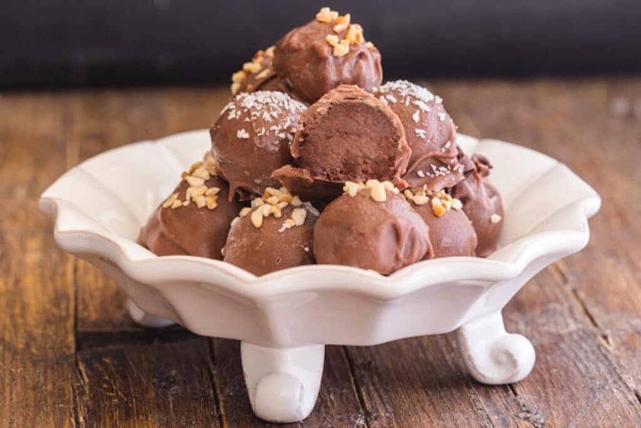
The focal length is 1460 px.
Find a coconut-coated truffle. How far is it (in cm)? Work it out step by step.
Location: (424, 135)
Endpoints: (401, 80), (446, 187)
Apparent size = √((446 − 401)² + (187 − 80)²) = 116 px
Physical size ≈ 3.6 cm
Depth = focal length × physical size ÷ apparent size = 1460 × 3.6 ÷ 116 = 45.3 cm
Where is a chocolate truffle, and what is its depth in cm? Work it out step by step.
Location: (348, 141)
Endpoints: (275, 172), (403, 131)
Apparent size = √((403 − 275)² + (172 − 131)²) = 134 px
Physical size ≈ 4.0 cm
Depth = focal length × physical size ÷ apparent size = 1460 × 4.0 ÷ 134 = 43.6 cm
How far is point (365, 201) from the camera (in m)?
0.428
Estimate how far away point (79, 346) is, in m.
0.497
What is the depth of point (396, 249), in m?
0.425
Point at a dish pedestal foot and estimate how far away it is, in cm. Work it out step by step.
Location: (283, 380)
Endpoints: (243, 370), (318, 389)
Apparent size = √((318 − 243)² + (389 − 370)²) = 77 px
Physical size ≈ 2.4 cm
Depth = focal length × physical size ÷ apparent size = 1460 × 2.4 ÷ 77 = 45.5 cm
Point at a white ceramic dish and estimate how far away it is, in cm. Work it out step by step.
Location: (320, 292)
Endpoints: (58, 242), (578, 249)
Apparent size = √((578 − 58)² + (249 − 242)²) = 520 px
Physical size ≈ 15.7 cm
Depth = focal length × physical size ÷ apparent size = 1460 × 15.7 ÷ 520 = 44.1 cm
